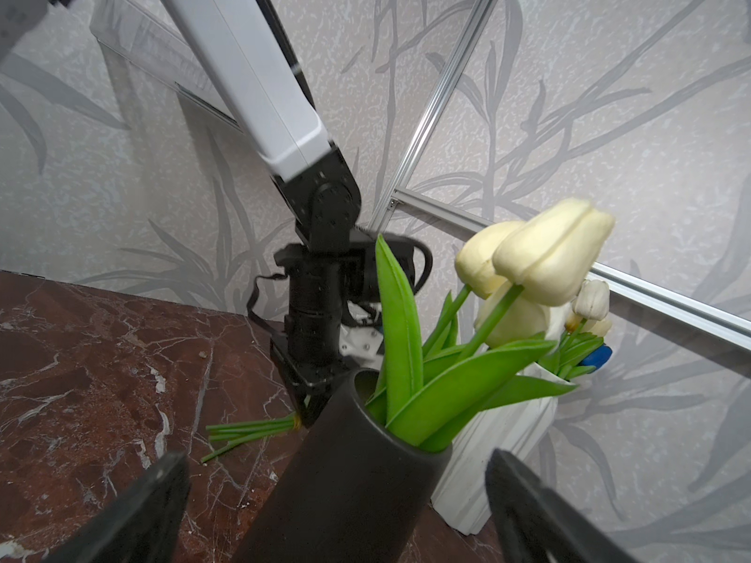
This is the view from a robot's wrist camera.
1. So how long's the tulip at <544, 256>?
about 4.8 centimeters
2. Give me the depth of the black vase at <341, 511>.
about 16.8 centimeters
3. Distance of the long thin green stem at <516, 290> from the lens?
about 15.3 centimeters
